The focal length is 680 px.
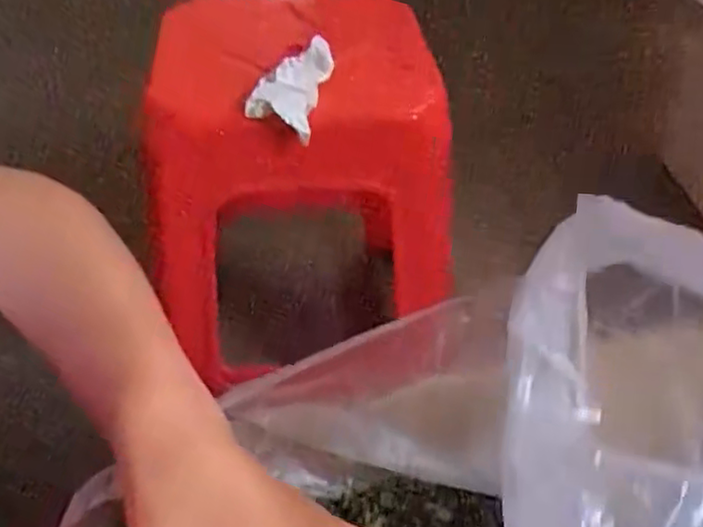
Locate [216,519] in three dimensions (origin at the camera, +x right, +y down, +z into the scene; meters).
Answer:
(-0.043, 0.083, 0.219)

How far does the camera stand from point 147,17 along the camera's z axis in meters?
0.541

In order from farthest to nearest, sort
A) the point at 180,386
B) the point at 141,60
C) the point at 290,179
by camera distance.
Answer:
the point at 290,179 > the point at 141,60 > the point at 180,386

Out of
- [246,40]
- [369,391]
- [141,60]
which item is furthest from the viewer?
[246,40]

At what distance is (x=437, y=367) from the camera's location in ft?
0.987

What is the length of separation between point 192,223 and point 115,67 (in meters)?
0.175

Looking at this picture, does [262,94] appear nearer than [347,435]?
No

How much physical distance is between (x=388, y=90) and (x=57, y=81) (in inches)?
11.47

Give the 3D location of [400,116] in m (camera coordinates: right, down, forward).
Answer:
(0.044, -0.131, 0.601)

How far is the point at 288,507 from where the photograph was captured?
22.6 centimetres

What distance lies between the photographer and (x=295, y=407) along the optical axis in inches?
12.56

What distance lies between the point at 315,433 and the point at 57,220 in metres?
0.169

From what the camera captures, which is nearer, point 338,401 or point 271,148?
point 338,401

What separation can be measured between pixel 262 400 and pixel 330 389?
0.034 metres

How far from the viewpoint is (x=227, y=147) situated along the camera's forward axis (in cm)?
63.5

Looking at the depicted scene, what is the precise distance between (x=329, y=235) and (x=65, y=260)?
353 millimetres

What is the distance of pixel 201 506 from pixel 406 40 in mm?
451

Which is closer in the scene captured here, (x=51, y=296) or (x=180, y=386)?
(x=180, y=386)

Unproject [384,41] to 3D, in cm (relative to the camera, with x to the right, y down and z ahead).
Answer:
(2.8, -19.3, 58.7)

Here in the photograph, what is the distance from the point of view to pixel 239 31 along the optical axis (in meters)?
0.704

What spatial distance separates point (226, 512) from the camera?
221 mm

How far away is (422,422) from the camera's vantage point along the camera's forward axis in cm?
30.7

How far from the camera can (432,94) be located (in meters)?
0.595
